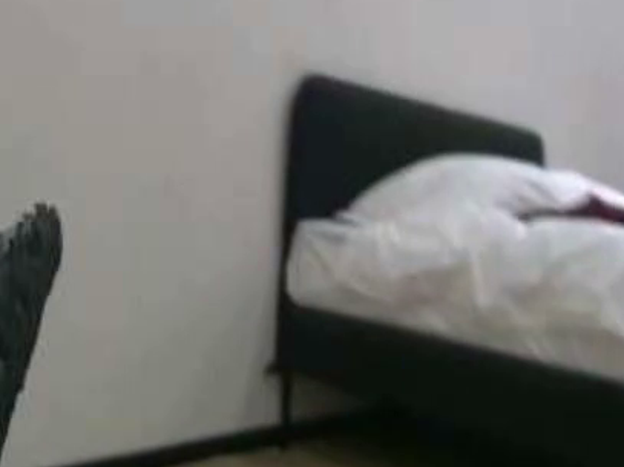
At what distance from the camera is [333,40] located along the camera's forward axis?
2288mm

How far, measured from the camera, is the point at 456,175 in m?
2.157

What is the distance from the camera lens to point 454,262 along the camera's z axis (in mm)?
1758

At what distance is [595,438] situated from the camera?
1.535 m

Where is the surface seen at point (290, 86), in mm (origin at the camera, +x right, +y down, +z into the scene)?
(-63, -321, 2178)

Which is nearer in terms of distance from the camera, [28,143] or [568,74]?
[28,143]

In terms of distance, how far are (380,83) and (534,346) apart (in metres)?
1.031

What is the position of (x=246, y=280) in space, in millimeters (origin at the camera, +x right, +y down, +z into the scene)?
(-185, 99, 2092)

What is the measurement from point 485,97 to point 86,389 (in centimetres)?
175.3

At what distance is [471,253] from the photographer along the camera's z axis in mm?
1739

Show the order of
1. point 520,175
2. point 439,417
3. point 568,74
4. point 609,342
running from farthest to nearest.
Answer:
point 568,74, point 520,175, point 439,417, point 609,342

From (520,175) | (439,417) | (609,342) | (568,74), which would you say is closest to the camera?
(609,342)

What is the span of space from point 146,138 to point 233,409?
0.612 metres

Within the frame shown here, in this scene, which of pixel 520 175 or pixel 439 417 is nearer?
pixel 439 417

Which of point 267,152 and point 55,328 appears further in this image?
point 267,152

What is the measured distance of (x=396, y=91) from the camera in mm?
2504

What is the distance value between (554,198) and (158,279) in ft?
3.671

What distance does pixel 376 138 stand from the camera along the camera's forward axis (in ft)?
7.746

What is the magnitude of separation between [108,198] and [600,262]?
111.0 centimetres

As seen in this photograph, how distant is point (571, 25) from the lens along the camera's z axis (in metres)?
3.309

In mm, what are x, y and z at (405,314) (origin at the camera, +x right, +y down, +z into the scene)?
(229, 150, 1853)

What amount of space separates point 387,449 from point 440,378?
0.505 m

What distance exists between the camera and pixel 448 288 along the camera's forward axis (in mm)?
1760
